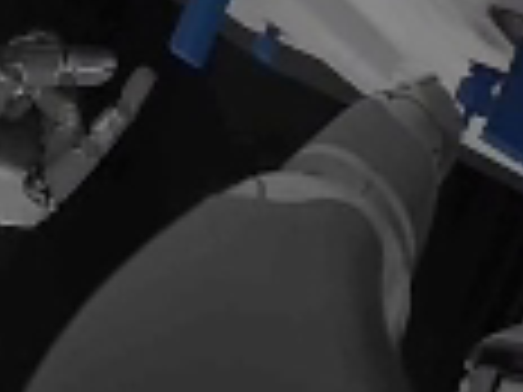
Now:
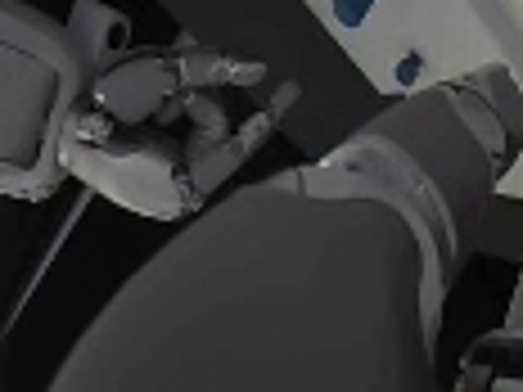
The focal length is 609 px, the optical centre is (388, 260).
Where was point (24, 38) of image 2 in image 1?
out of view
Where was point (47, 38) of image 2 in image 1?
out of view
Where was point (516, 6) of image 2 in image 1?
[375, 17]
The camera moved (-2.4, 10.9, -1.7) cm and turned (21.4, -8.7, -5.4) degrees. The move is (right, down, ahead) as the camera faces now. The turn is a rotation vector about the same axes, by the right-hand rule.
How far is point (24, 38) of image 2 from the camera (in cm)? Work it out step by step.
In image 1: out of view, so can't triangulate
Depth by eye ≈ 35.3 cm
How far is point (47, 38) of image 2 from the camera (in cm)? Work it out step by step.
In image 1: out of view, so can't triangulate
Depth by eye ≈ 35.6 cm
